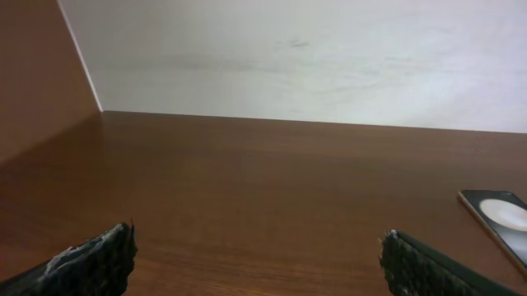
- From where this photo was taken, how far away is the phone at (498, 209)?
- About 34.7 centimeters.
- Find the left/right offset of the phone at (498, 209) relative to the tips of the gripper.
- Right: 30.9 centimeters.
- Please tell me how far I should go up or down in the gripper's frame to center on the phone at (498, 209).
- Down: 15.2 centimeters.
